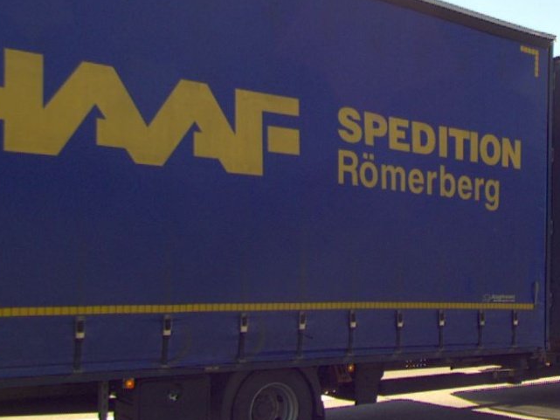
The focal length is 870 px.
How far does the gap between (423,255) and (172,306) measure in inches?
99.1

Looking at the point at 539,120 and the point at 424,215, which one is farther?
the point at 539,120

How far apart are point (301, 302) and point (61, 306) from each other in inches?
75.4

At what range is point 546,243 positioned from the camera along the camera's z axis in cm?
877

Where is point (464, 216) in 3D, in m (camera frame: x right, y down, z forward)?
(1.76, 0.06, 8.16)

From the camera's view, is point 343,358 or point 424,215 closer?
point 343,358

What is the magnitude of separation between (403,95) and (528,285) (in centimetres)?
238

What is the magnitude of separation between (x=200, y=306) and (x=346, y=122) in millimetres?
2031

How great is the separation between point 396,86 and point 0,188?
11.5 ft

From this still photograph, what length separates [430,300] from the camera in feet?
25.7

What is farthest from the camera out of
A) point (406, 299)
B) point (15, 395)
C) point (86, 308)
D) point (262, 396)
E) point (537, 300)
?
point (537, 300)

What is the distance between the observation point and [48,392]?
20.4 feet

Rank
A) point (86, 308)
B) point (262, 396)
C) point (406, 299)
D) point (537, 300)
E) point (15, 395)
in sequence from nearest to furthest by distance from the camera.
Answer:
1. point (86, 308)
2. point (15, 395)
3. point (262, 396)
4. point (406, 299)
5. point (537, 300)

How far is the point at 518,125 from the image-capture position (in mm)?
8626

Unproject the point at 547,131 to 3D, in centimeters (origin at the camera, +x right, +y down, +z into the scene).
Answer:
(280, -80, 887)

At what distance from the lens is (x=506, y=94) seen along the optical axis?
8.55 m

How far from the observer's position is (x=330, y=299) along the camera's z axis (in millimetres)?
7169

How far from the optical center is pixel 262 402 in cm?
715

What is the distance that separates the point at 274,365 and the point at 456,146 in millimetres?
2708

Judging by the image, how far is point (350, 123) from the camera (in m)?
7.44

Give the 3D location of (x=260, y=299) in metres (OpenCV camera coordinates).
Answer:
(-0.14, 0.67, 6.80)

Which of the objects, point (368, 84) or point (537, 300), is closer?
point (368, 84)

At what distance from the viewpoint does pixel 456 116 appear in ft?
26.8
